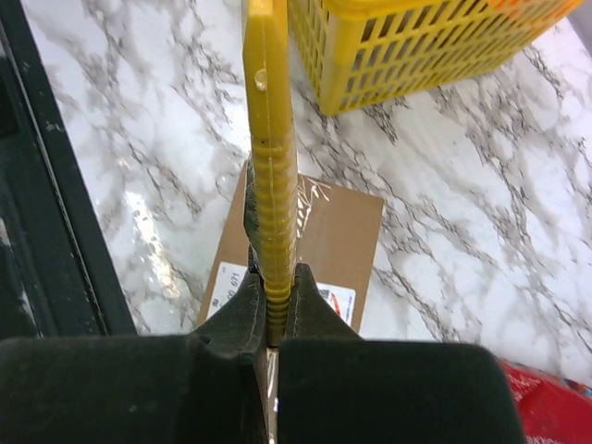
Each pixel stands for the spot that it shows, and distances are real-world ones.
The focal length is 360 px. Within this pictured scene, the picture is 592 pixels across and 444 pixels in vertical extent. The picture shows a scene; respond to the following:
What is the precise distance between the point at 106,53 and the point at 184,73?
107mm

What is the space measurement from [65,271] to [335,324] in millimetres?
439

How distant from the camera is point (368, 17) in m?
0.25

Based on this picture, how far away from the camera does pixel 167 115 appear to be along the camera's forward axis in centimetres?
46.3

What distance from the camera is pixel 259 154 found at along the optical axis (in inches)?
2.93

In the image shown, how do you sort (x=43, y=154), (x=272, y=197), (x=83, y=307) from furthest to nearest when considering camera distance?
(x=43, y=154)
(x=83, y=307)
(x=272, y=197)

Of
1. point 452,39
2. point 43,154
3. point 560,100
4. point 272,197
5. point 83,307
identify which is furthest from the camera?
point 560,100

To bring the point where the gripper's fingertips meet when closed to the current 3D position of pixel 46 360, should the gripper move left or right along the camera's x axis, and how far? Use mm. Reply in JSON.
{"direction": "left", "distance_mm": 17}

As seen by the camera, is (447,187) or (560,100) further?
(560,100)

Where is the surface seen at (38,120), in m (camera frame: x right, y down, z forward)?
(-0.329, -0.130, 0.453)

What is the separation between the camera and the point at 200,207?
44.2 centimetres

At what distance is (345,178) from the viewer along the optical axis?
18.07 inches

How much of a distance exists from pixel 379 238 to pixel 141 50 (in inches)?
15.61

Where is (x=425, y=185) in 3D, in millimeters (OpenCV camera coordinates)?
(163, -49, 463)

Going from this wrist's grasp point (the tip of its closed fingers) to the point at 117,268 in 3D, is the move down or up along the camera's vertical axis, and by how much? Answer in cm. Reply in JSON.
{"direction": "down", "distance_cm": 3.3}

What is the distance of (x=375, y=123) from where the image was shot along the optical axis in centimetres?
47.6

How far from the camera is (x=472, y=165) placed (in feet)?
1.55

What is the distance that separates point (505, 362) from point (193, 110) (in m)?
0.47

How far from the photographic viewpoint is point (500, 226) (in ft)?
1.50

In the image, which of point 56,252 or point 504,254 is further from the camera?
point 504,254

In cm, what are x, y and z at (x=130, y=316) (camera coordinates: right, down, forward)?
(-19.3, 10.7, 41.6)

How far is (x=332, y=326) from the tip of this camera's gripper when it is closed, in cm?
6.7

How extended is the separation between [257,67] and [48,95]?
1.722 ft

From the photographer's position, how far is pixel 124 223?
0.43 m

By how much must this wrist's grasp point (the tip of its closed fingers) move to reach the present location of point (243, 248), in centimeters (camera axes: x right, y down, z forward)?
(-4.5, 0.3, 19.1)

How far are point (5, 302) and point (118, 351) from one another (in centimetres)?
49.5

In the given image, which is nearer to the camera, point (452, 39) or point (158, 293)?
point (452, 39)
